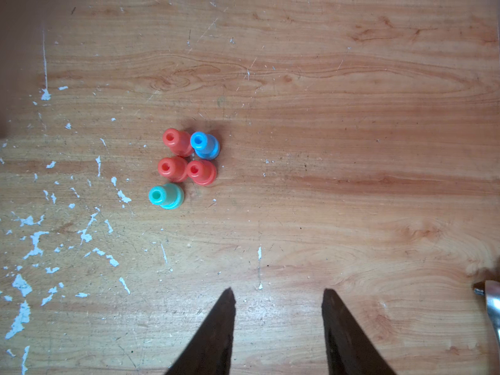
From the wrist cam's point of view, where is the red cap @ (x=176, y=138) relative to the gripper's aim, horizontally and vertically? 0.103 metres left and 0.032 metres up, roughly.
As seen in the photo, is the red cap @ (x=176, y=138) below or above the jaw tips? The red cap @ (x=176, y=138) appears above the jaw tips in the photo.
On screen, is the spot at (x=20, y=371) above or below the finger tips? In the photo, the spot at (x=20, y=371) is below the finger tips.
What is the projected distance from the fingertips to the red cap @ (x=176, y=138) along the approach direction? 0.139 metres more.
